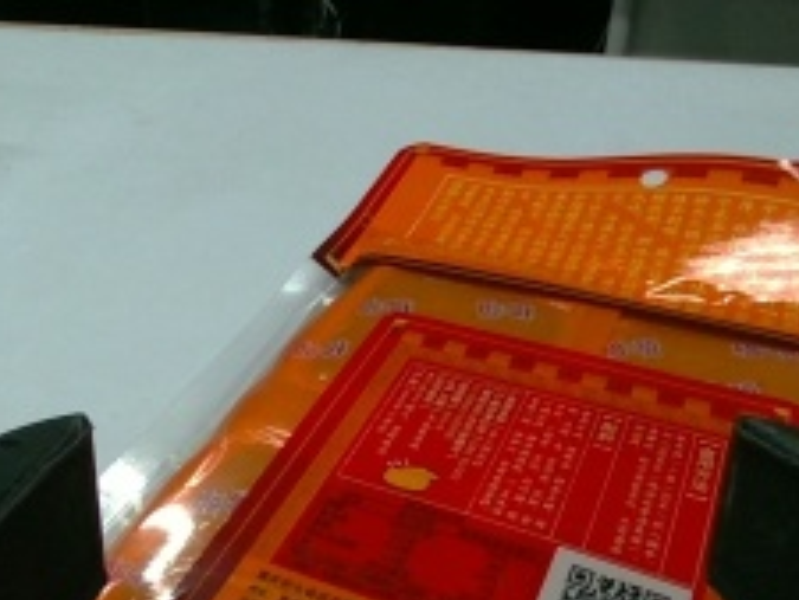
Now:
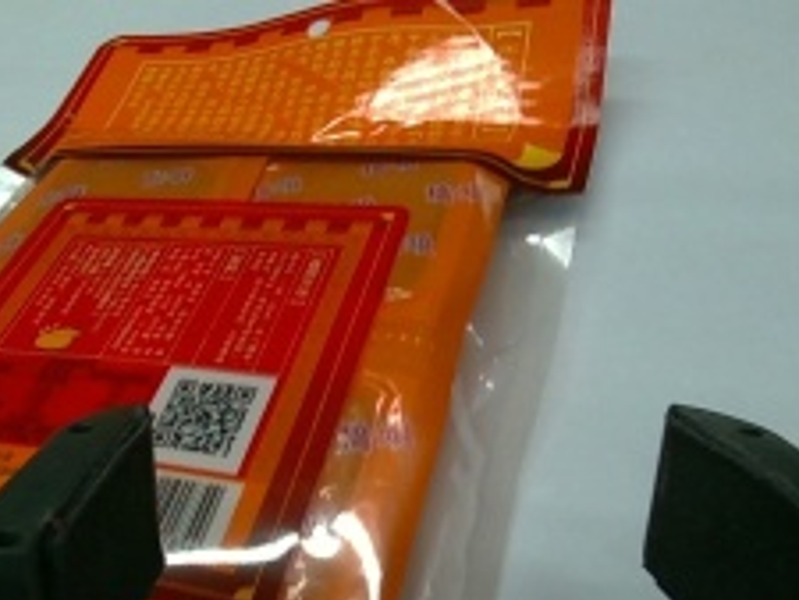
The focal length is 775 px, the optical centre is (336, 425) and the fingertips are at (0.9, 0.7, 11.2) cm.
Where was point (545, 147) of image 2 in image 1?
out of view
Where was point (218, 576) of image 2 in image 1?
out of view
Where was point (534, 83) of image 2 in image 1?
out of view
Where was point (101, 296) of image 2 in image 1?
[454, 437]
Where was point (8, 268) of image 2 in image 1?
[341, 378]
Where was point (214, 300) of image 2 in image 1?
[594, 471]
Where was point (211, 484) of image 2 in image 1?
out of view
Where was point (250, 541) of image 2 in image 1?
out of view
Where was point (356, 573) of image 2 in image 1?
out of view
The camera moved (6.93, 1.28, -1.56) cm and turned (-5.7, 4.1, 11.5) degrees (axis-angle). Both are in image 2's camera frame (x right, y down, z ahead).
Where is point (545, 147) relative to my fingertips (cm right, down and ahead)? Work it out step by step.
In image 1: out of view, so can't triangulate
Estimated depth ≈ 21.1 cm
Right of the camera = (x - centre x) * depth / focal length = (545 - 336) * 21.1 / 775 = 5.7 cm
Down from the camera = (y - centre y) * depth / focal length = (147 - 425) * 21.1 / 775 = -7.6 cm
Offset = (right, down, depth) - fingertips = (5.7, -7.6, 21.1) - (0.9, 0.7, 11.2) = (4.8, -8.3, 9.9) cm
If I closed now, would that point be between the fingertips? no
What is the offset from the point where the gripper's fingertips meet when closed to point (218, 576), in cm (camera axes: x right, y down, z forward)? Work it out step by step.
In image 1: out of view, so can't triangulate
Estimated depth ≈ 13.4 cm
Right of the camera = (x - centre x) * depth / focal length = (218 - 336) * 13.4 / 775 = -2.0 cm
Down from the camera = (y - centre y) * depth / focal length = (576 - 425) * 13.4 / 775 = 2.6 cm
Offset = (right, down, depth) - fingertips = (-2.0, 2.6, 13.4) - (0.9, 0.7, 11.2) = (-2.9, 1.9, 2.2) cm
If I closed now, would that point be between the fingertips? no
